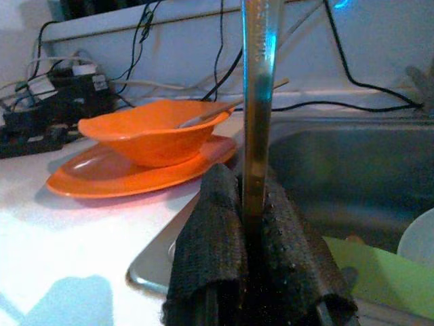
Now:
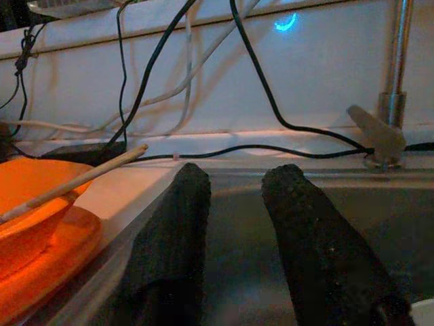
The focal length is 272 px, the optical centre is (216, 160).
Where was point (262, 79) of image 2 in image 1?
[337, 45]
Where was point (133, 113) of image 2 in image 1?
[229, 73]
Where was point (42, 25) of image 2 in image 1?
[157, 3]
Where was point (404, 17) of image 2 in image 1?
out of view
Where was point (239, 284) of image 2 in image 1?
[305, 202]
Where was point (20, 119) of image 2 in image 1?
[127, 79]
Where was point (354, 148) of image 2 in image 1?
[407, 103]
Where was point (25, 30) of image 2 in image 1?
[142, 7]
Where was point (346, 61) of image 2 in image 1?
[406, 31]
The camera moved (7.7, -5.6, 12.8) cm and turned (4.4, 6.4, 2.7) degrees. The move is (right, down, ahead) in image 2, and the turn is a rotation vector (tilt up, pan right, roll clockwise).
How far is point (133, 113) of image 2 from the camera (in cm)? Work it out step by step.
In image 1: (229, 73)
Lens distortion: small
With the camera's turn undone = (229, 73) rotated by (-4.4, -6.4, -2.7) degrees = (195, 96)
Disparity in x = 195 - 133 = 62 px
Pixels from centre = 195 - 216 = -21 px
Depth = (focal length * move right - pixels from centre * move ahead) / disparity = (272 * 7.7 - (-21) * 12.8) / 62 = (2094.4 - (-268.8)) / 62 = 2363.2 / 62 = 38.1 cm
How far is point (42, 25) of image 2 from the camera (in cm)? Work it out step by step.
In image 1: (157, 3)
Lens distortion: small
With the camera's turn undone = (157, 3) rotated by (-4.4, -6.4, -2.7) degrees = (120, 29)
Disparity in x = 120 - 42 = 78 px
Pixels from centre = 120 - 216 = -96 px
Depth = (focal length * move right - pixels from centre * move ahead) / disparity = (272 * 7.7 - (-96) * 12.8) / 78 = (2094.4 - (-1228.8)) / 78 = 3323.2 / 78 = 42.6 cm
